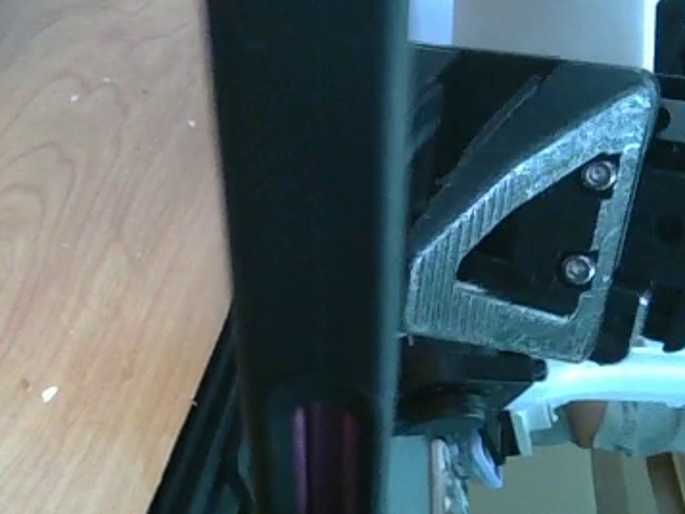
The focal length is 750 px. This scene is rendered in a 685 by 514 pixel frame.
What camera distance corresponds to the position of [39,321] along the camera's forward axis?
279 mm

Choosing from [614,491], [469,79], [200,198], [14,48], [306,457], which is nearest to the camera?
[306,457]

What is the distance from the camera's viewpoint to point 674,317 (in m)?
0.18

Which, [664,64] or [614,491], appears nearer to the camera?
[664,64]

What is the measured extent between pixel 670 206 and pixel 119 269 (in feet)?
0.78

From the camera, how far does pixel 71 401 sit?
28.8 centimetres

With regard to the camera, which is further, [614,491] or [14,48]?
[614,491]

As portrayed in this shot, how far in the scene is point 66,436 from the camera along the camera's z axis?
281mm

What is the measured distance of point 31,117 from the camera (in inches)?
11.71

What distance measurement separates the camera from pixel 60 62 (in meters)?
0.32

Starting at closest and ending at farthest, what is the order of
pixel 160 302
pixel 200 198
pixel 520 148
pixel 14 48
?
pixel 520 148 → pixel 14 48 → pixel 160 302 → pixel 200 198

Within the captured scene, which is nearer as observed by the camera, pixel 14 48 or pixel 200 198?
pixel 14 48

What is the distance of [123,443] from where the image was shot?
1.034 ft

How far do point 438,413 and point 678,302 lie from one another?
0.767ft

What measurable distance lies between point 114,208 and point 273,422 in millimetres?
301

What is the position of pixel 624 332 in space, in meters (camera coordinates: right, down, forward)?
(0.066, 0.018, 0.178)

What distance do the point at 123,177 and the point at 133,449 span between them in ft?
0.42

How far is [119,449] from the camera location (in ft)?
1.02

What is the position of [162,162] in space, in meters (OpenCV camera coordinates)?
(-0.095, -0.050, 0.393)

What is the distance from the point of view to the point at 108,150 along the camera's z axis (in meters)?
0.35

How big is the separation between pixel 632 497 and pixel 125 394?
363.2 centimetres

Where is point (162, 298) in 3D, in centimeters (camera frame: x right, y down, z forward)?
(-8.9, 2.1, 36.8)

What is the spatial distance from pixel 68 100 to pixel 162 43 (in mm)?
109
